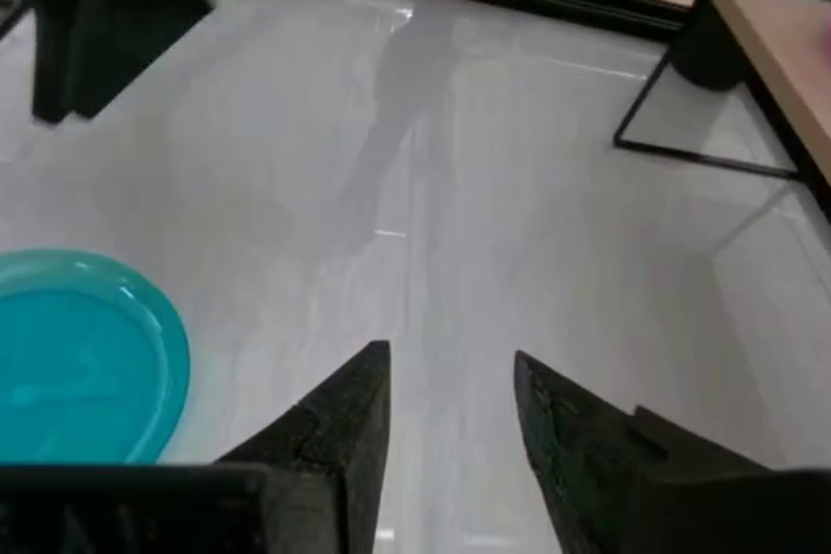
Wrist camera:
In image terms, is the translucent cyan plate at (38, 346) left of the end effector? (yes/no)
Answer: Yes.
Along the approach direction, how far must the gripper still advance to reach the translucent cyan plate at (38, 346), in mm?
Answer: Roughly 133 mm.
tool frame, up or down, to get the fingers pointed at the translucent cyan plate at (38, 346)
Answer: Down.
